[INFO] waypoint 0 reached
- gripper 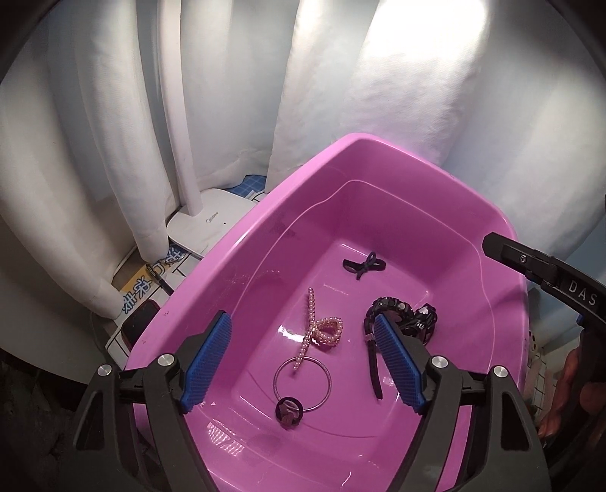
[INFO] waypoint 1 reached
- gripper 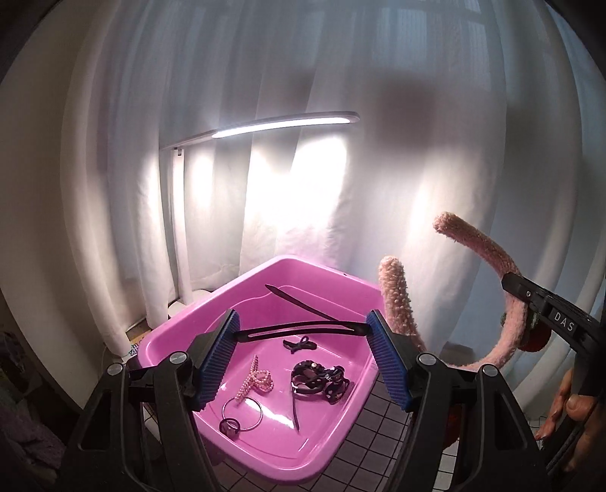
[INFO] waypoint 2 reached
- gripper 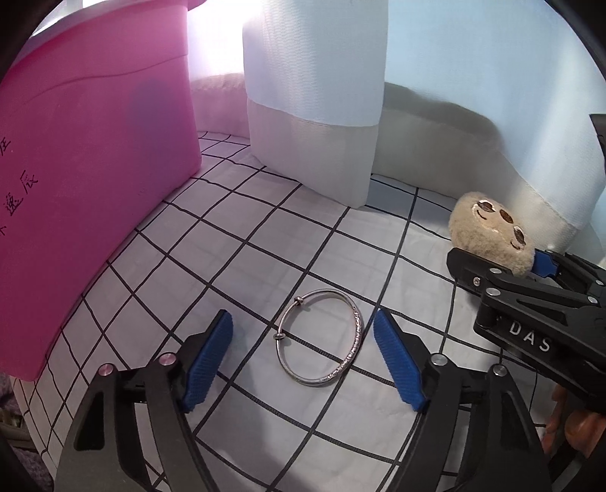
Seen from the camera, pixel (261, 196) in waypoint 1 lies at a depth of 0.50 m.
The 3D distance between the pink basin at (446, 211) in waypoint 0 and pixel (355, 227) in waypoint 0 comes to 0.15 m.
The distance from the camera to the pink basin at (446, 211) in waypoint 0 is 0.27 m.
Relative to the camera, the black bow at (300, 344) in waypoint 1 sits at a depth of 0.49 m.
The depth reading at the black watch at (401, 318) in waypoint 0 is 0.28 m.
